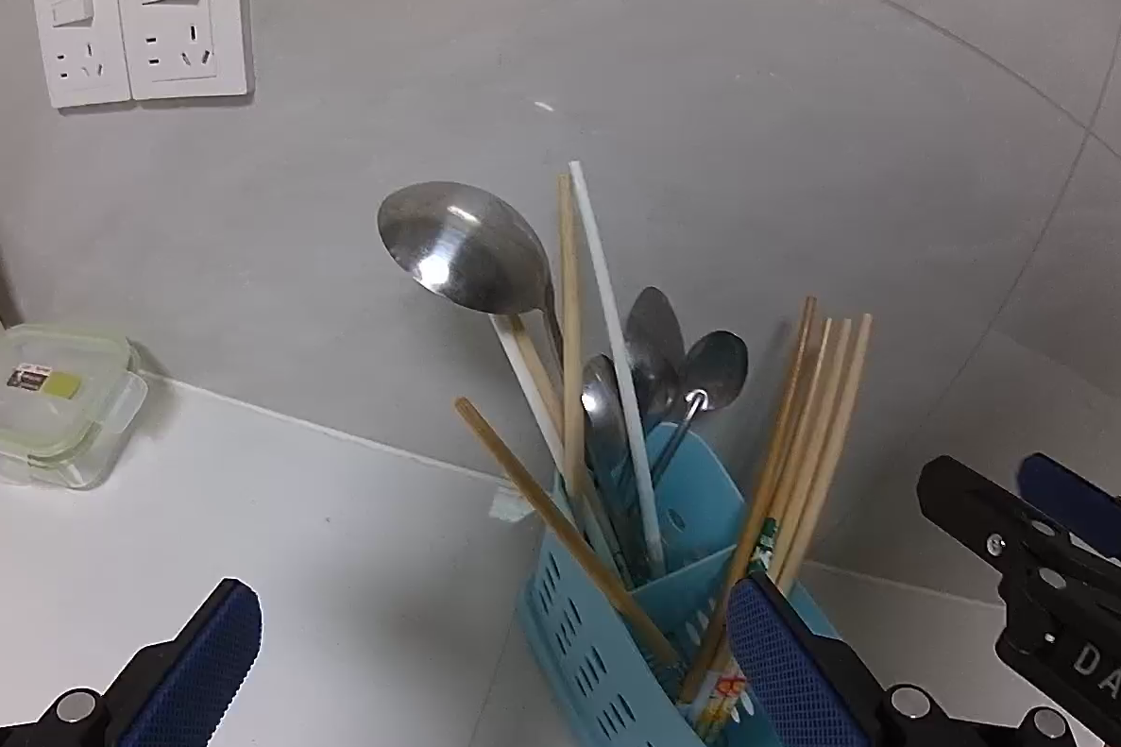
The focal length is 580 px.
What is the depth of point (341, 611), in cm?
32.9
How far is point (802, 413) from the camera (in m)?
0.21
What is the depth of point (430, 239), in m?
0.18
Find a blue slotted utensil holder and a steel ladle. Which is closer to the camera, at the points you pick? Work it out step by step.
Blue slotted utensil holder: at (590, 687), depth ≈ 25.7 cm
Steel ladle: at (467, 247), depth ≈ 17.8 cm
Compare the depths: 17.8 < 25.7
Closer to the camera: steel ladle
